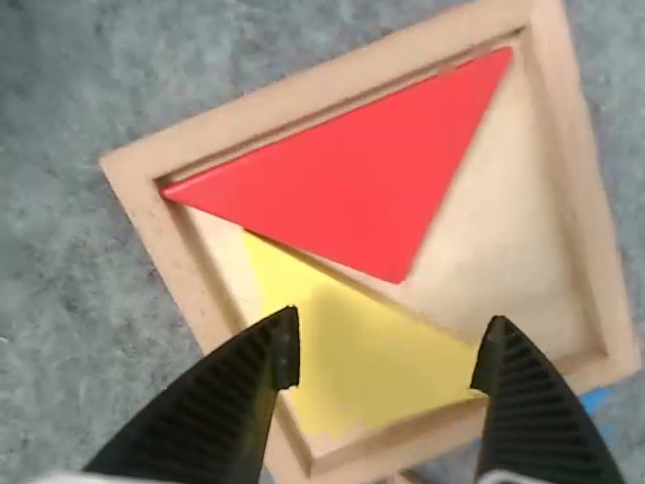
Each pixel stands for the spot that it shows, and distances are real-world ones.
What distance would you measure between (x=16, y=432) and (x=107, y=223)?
71mm

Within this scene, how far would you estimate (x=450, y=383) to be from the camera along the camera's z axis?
0.527 feet

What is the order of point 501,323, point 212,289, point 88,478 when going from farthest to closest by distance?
point 212,289 → point 501,323 → point 88,478

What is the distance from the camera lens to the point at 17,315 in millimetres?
144

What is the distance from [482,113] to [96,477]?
0.120 metres

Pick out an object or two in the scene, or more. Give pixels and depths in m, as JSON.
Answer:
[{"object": "red triangle", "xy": [358, 177], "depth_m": 0.138}, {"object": "square wooden tray", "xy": [177, 262], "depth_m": 0.135}]

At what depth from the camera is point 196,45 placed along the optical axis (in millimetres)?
129

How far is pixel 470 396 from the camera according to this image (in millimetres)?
163

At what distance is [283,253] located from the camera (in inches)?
5.64

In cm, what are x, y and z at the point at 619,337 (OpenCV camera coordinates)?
(9.3, 3.0, 15.6)

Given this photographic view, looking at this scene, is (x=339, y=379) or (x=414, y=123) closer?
(x=414, y=123)

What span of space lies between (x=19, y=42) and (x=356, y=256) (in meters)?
0.100

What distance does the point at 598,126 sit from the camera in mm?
147

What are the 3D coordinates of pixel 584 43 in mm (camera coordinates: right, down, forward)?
(73, -55, 140)

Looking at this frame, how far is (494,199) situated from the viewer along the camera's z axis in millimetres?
146

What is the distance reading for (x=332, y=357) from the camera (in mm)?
155

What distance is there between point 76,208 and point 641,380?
18.8cm

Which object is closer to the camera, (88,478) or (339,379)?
(88,478)
